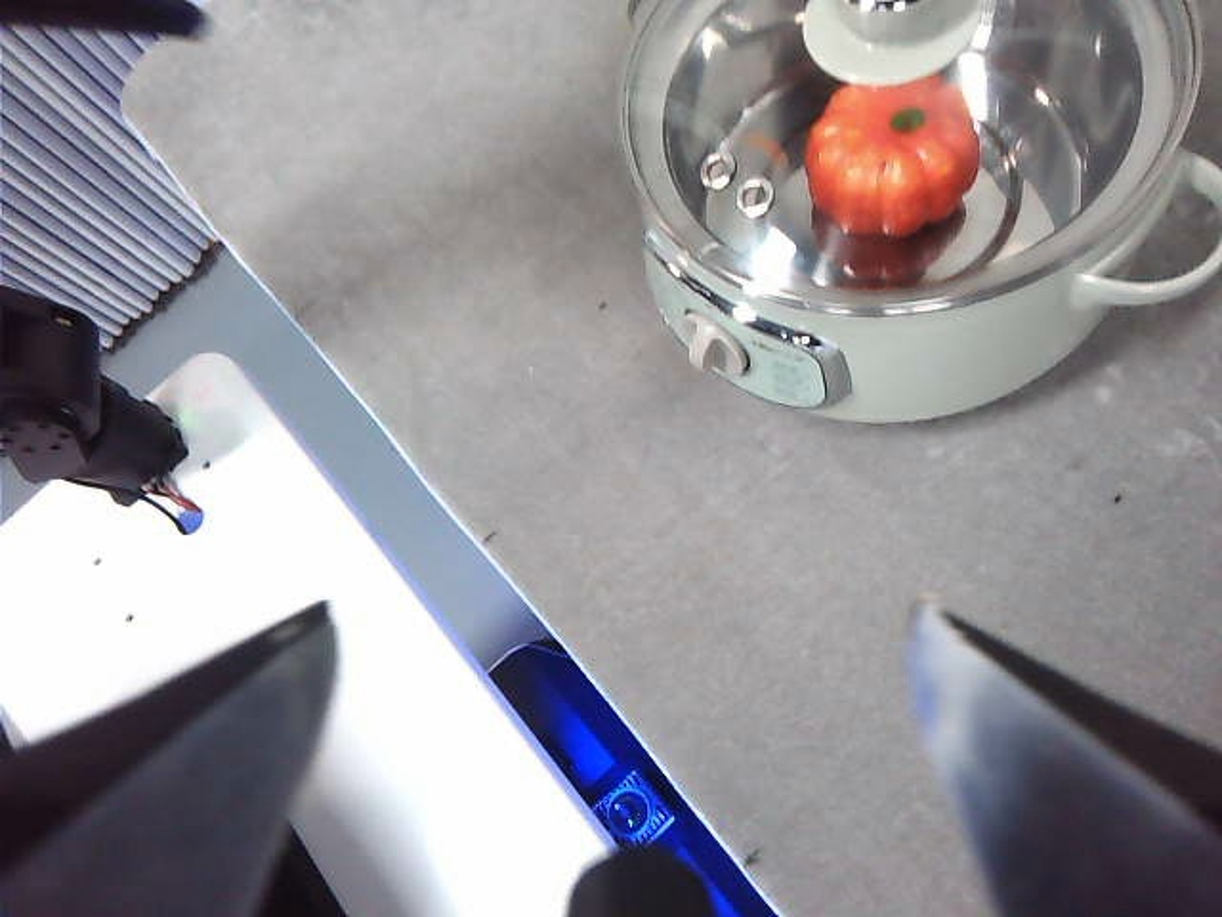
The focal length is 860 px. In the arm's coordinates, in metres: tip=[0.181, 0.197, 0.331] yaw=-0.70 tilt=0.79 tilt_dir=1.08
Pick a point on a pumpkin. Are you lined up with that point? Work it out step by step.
Pumpkin: at (890, 157)
Spot straight below the gripper: (751, 760)
Error right in the image ≈ 0.081 m
Error up in the image ≈ 0.255 m
Image right, in the arm's axes = (cos(yaw), sin(yaw)) = (cos(-0.70), sin(-0.70)) = (0.765, -0.644)
Image up, in the arm's axes = (-sin(yaw), cos(yaw)) = (0.644, 0.765)
Move = error right * image right + error up * image up = 0.081 * (0.765, -0.644) + 0.255 * (0.644, 0.765) = (0.226, 0.143) m
New position = tip + move = (0.181, 0.197) + (0.226, 0.143) = (0.407, 0.340) m
Distance to move = sqrt(0.226^2 + 0.143^2) = 0.267 m
Lined up (within 0.02 m)? 0.267 >= 0.02, so no
